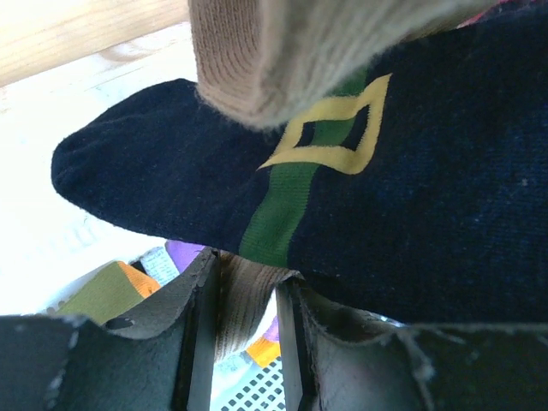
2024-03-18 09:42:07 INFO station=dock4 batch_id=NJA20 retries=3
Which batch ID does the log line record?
NJA20

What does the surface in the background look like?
Pale, with light wood at the top

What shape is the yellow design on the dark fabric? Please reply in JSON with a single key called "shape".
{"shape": "rectangular outline"}

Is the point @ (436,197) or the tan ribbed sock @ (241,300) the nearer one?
The point @ (436,197)

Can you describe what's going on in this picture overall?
A close-up view shows dark navy knitted fabric with a green stripe and a yellow buckle-like design, along with tan ribbed fabric. Black gripper fingers reach in from the bottom edge around some of the tan fabric. Behind them are a pale surface and a few colourful items, including something white with holes in it.

